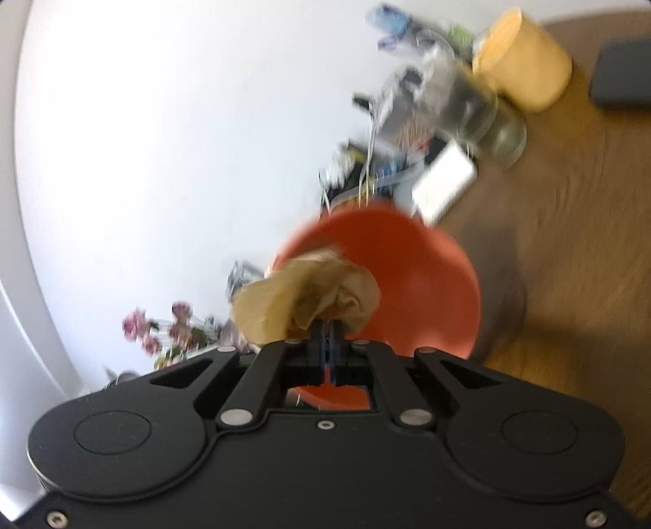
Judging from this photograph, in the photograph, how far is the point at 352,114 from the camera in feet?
2.105

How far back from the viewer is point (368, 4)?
0.473 m

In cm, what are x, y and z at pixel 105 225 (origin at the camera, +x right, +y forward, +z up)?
(-87.6, 95.2, 15.0)

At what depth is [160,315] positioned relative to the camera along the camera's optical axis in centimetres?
118.3

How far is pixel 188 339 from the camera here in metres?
0.991

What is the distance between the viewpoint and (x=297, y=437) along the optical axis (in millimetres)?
52

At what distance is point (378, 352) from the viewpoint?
9.3 cm

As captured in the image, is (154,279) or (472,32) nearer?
(472,32)

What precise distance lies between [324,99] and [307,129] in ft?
0.280

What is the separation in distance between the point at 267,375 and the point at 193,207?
90.1 centimetres

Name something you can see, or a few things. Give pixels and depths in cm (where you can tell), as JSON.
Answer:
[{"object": "towel", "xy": [301, 293]}, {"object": "yellow cylinder", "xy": [525, 61]}, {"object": "bowl", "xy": [415, 285]}, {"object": "white box", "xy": [444, 179], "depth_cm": 37.8}, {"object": "glass jar", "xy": [476, 106]}]

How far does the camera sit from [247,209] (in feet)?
2.749

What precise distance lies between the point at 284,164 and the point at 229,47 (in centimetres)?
34.2

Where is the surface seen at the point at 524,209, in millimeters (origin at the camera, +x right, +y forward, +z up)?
(174, 229, 48)

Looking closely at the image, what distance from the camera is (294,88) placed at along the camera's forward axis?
622 millimetres

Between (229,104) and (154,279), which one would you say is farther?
(154,279)

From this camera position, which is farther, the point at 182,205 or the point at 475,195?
the point at 182,205

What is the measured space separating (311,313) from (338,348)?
0.035 m
